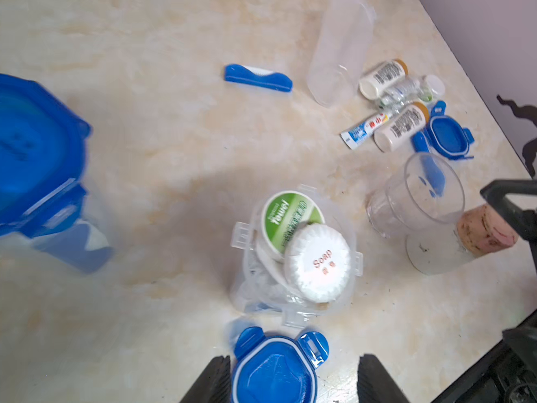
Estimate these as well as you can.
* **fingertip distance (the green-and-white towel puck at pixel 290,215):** 10.0 cm
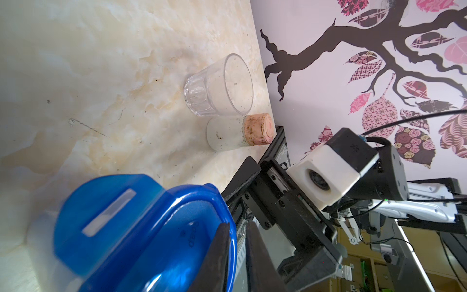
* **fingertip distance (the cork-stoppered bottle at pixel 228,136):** 19.5 cm
